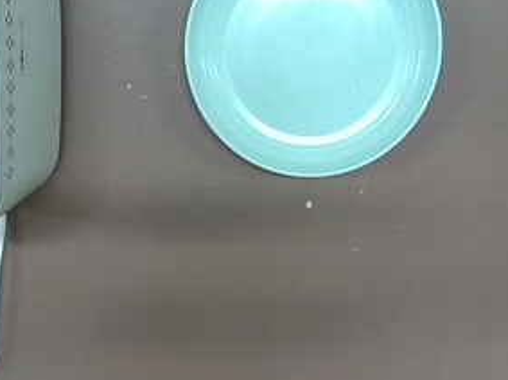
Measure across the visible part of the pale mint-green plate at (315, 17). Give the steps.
Real size ≈ 19.8 cm
Edges: (185, 45), (440, 45)
Apparent size = 440 − 185 = 255 px
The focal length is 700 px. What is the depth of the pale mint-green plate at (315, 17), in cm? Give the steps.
Distance = focal length × real size / apparent size = 700 × 19.8 / 255 = 54.4 cm
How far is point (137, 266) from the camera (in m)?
0.607
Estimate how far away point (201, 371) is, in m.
0.636
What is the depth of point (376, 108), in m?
0.564
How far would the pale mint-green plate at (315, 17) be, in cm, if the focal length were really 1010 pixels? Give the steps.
Distance = focal length × real size / apparent size = 1010 × 19.8 / 255 = 78.4 cm
